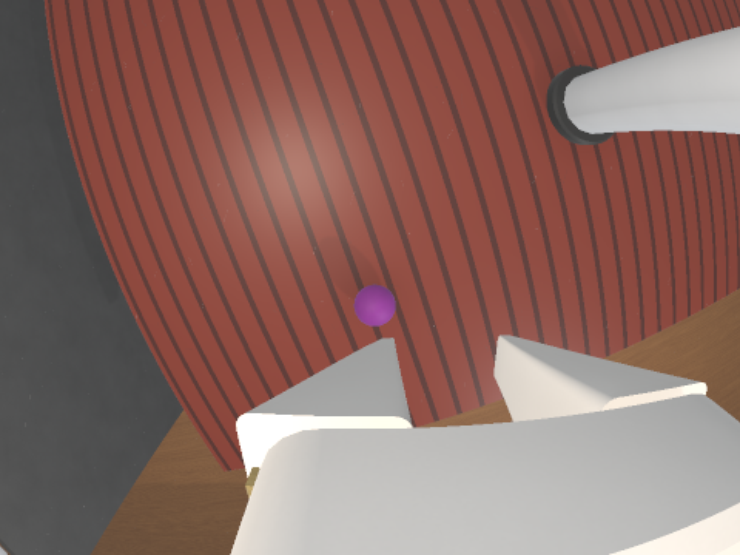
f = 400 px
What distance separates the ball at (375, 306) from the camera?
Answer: about 38.9 centimetres
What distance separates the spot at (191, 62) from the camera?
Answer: about 35.9 centimetres
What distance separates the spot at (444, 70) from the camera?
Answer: about 36.5 centimetres
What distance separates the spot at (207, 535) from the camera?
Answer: about 166.1 centimetres
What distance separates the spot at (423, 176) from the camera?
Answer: about 39.6 centimetres
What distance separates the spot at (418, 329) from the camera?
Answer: about 44.2 centimetres
